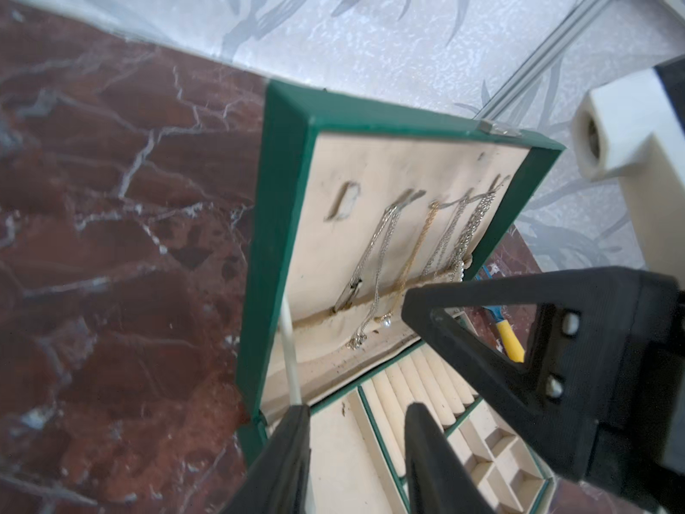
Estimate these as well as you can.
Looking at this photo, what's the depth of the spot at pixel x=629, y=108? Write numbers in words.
ten centimetres

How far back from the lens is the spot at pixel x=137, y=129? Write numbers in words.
twenty-nine centimetres

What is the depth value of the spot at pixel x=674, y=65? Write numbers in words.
ten centimetres

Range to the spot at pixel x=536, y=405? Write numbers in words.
ten centimetres

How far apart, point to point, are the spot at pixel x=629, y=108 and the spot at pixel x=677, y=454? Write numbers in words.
eleven centimetres

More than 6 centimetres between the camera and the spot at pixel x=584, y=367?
yes

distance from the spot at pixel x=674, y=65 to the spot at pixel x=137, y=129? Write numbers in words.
thirty-seven centimetres

